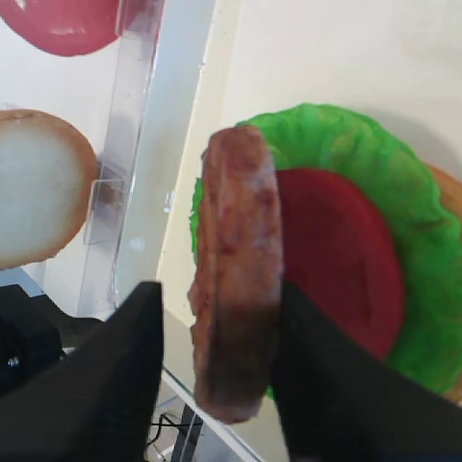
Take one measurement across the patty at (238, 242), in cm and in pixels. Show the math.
Physical size ~ 7.9 cm
Endpoints: (225, 422), (248, 127)
Size in the image = sqrt((248 - 225)**2 + (422 - 127)**2) = 296 px
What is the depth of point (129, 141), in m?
0.276
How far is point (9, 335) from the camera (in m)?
0.393
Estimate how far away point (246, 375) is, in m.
0.116
